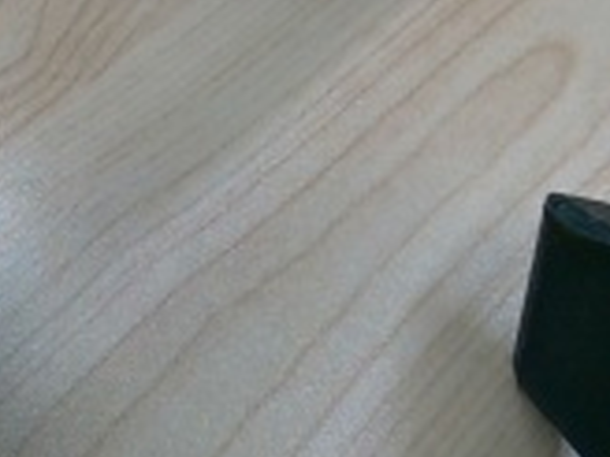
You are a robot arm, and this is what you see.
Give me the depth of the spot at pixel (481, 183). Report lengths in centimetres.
12.2
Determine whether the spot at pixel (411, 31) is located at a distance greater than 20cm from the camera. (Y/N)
N.
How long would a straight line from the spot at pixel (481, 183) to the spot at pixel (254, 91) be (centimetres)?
3.5
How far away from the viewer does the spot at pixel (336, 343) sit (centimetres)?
10.7
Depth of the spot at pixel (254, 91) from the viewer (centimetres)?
12.4
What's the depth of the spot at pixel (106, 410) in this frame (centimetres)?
9.8
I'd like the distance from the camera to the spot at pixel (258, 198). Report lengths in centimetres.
11.5
